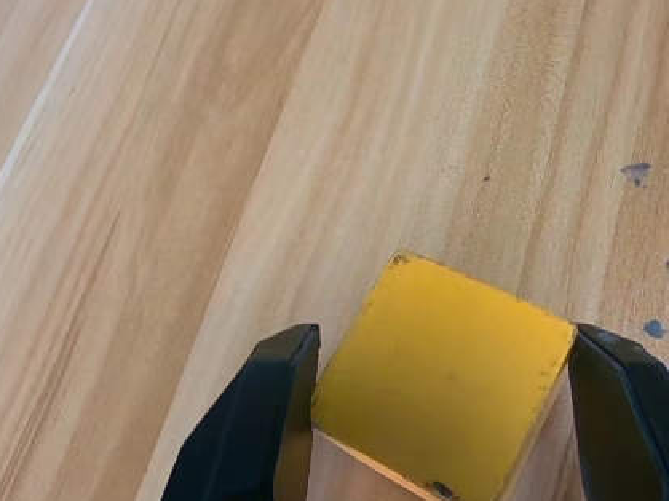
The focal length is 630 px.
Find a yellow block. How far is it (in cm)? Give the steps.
Location: (439, 398)
Opposite edges: (393, 479), (488, 284)
Size in pixels = sqrt((488 - 393)^2 + (479 - 284)^2) = 217 px
Real size: about 4.1 cm
Distance = focal length * real size / size in pixels = 630 * 4.1 / 217 = 11.9 cm
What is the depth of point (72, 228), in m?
0.20
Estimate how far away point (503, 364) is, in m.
0.12
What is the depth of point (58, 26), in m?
0.23
